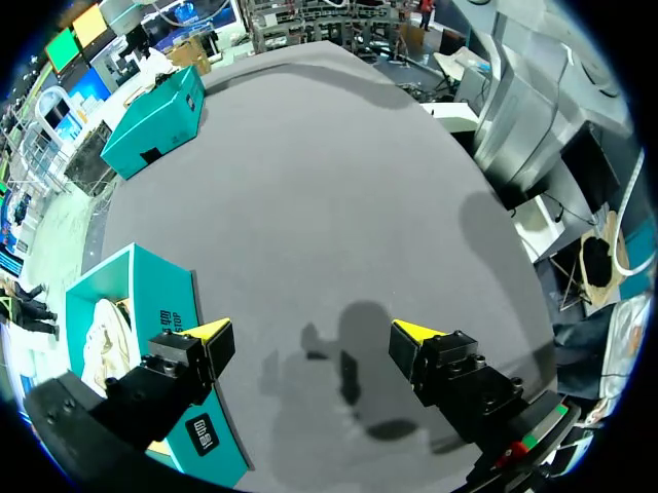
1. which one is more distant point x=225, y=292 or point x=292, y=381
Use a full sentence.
Checking point x=225, y=292 against point x=292, y=381, the farther from the camera turns out to be point x=225, y=292.
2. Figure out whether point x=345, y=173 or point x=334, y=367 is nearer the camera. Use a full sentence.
Checking point x=334, y=367 against point x=345, y=173, the one with less depth is point x=334, y=367.
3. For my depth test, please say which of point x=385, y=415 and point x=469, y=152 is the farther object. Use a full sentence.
Out of point x=385, y=415 and point x=469, y=152, the one further from the camera is point x=469, y=152.
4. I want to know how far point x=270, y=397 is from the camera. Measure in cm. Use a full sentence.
The estimated depth of point x=270, y=397 from the camera is 25.3cm.
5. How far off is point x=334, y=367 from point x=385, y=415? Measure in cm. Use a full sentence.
The direct distance between point x=385, y=415 and point x=334, y=367 works out to 11.1cm.
